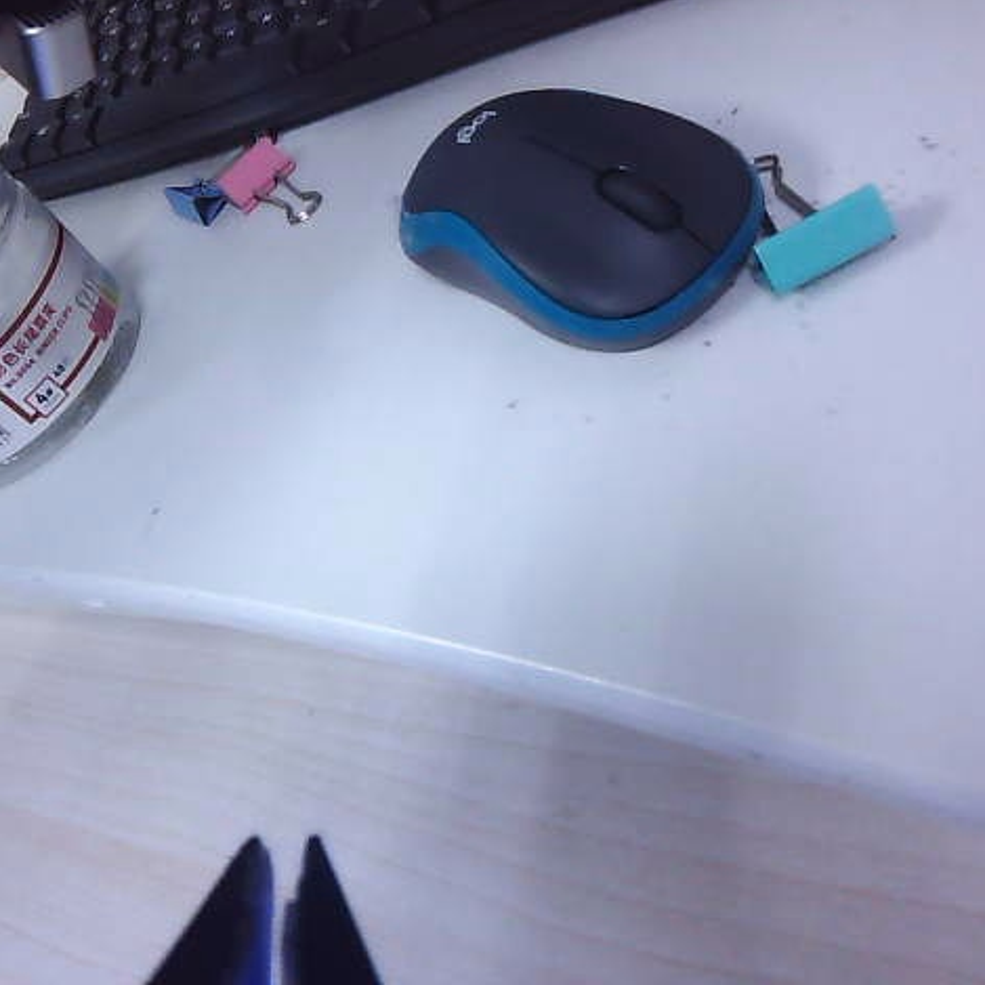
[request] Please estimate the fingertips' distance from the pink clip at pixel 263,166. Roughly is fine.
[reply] 0.30 meters
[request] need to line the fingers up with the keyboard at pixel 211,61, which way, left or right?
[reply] left
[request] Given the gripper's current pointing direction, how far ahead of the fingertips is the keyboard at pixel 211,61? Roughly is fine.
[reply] 0.36 meters
